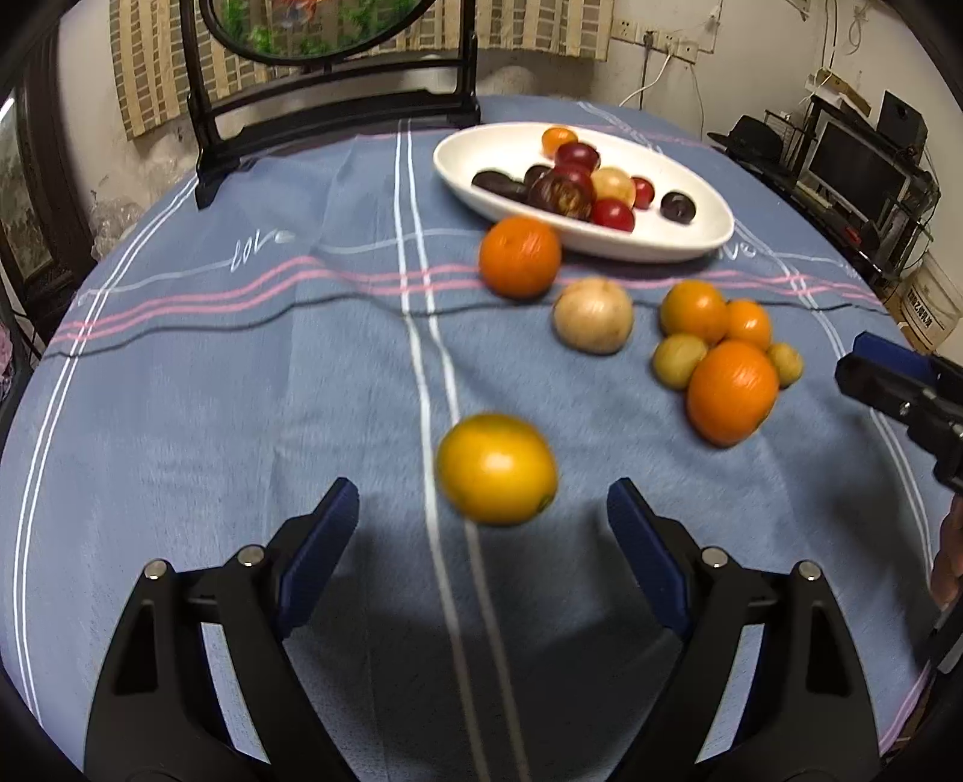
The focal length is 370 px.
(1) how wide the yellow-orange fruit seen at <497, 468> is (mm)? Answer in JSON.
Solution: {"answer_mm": 39}
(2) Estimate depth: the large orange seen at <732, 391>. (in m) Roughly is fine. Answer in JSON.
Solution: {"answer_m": 0.13}
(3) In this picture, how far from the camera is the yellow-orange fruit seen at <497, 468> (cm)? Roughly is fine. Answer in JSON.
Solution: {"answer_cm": 11}
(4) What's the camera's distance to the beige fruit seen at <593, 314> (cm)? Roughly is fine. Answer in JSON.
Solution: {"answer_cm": 16}
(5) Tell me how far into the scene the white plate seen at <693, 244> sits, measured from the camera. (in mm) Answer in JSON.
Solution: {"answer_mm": 189}
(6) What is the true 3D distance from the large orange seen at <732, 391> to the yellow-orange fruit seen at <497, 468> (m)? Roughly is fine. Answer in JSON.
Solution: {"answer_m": 0.10}
